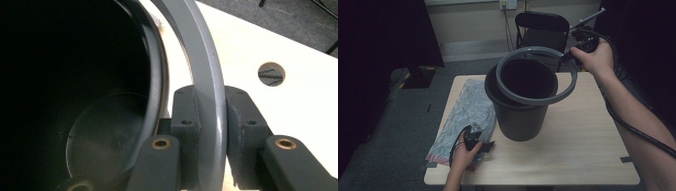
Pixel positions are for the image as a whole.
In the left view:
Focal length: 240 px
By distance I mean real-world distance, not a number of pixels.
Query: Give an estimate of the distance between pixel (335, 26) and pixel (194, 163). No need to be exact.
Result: 139cm
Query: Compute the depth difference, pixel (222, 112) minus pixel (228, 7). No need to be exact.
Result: -118cm
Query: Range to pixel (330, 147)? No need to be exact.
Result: 37cm
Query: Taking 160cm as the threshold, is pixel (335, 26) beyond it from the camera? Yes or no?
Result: no
